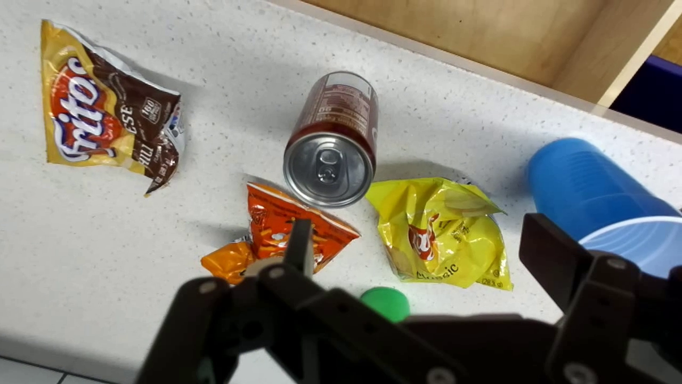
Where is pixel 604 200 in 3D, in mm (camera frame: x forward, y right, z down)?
(241, 161, 8)

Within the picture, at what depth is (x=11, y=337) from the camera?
0.568 m

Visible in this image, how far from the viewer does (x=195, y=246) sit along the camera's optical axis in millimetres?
428

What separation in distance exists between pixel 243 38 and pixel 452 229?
23.4cm

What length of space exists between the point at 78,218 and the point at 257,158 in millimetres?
225

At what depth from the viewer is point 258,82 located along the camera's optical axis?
0.313 m

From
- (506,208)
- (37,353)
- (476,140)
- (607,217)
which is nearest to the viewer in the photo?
(607,217)

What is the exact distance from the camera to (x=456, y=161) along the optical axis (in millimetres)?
339

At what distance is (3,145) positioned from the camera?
371 millimetres

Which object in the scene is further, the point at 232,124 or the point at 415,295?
the point at 415,295

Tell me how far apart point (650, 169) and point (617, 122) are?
0.058m

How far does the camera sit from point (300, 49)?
0.295m

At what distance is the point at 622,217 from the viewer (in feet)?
0.724

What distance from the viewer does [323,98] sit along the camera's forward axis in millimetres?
255

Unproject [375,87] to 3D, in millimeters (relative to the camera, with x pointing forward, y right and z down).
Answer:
(307, 25, -79)

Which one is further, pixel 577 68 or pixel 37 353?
pixel 37 353

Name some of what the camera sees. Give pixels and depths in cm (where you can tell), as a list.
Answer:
- orange bag (282, 230)
- blue cup (591, 187): 25.8 cm
- dark red can (341, 117): 23.0 cm
- yellow chip bag (442, 235): 34.5 cm

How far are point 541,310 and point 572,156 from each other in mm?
220
